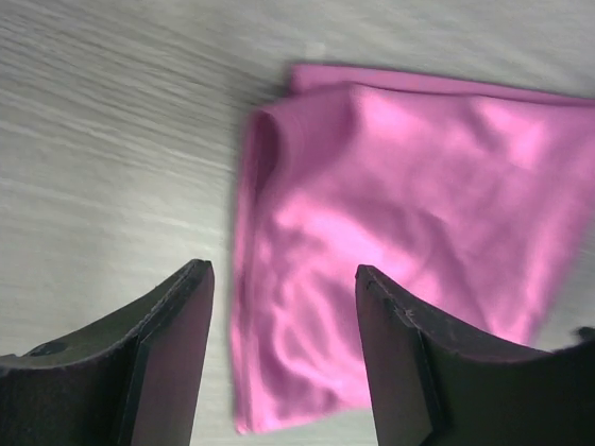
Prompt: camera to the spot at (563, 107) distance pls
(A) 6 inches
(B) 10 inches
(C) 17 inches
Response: B

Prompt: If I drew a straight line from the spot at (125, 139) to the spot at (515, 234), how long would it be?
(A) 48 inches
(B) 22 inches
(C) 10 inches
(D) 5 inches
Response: C

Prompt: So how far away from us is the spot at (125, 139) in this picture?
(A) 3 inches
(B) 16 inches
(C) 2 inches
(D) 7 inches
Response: D

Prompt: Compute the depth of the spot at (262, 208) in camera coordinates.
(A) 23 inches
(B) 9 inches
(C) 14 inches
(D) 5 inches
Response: B

